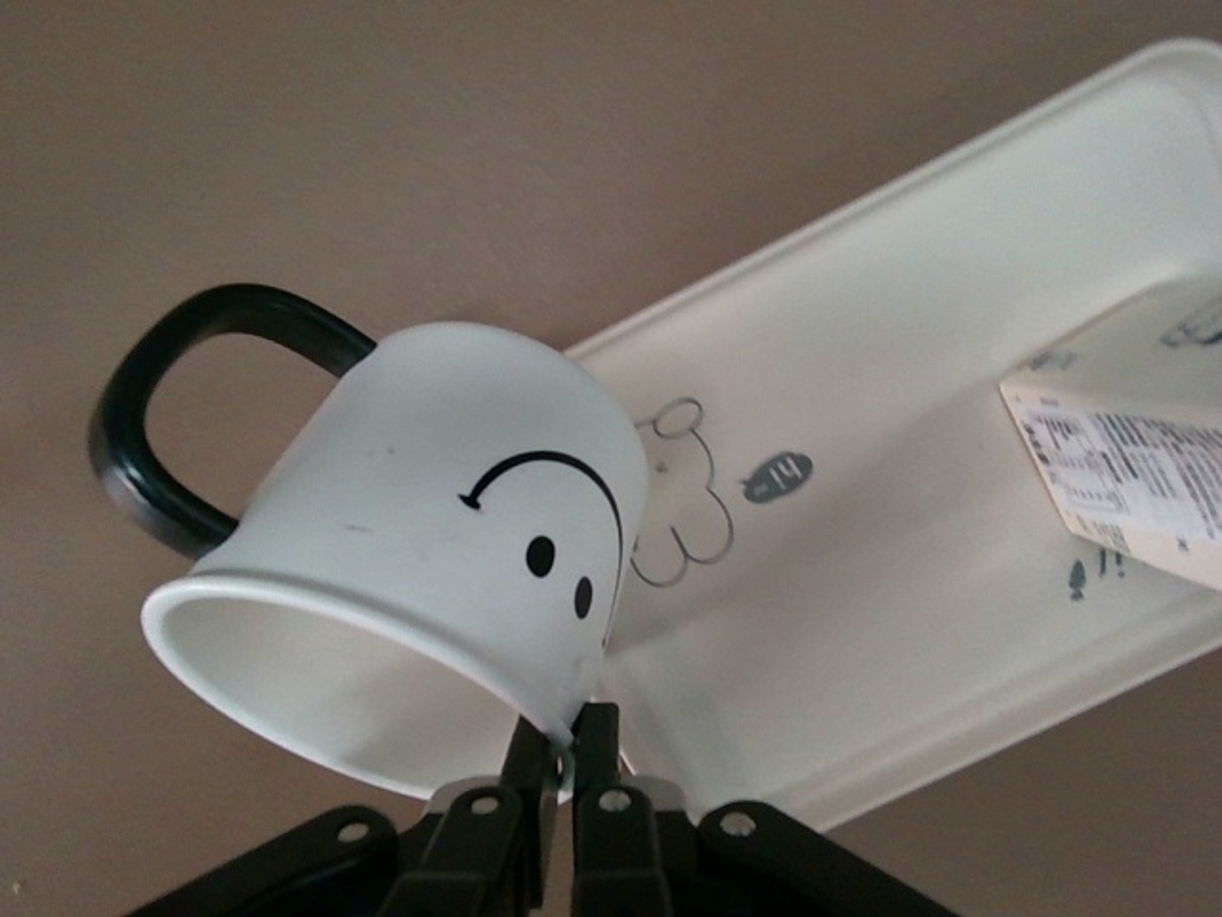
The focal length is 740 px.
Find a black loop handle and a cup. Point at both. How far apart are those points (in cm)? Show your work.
Black loop handle: at (138, 482), depth ~ 12.4 cm
Cup: at (409, 591), depth ~ 12.0 cm
Difference across the image ~ 5.0 cm
Depth difference = 12.4 - 12.0 = 0.4 cm
Distance = sqrt(difference across the image**2 + depth difference**2) = sqrt(5.0**2 + 0.4**2) = 5.0 cm
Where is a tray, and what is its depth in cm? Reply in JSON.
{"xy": [863, 606], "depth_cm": 29.2}
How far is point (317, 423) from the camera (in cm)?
14.5
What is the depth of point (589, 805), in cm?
11.7
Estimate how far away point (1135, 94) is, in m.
0.26
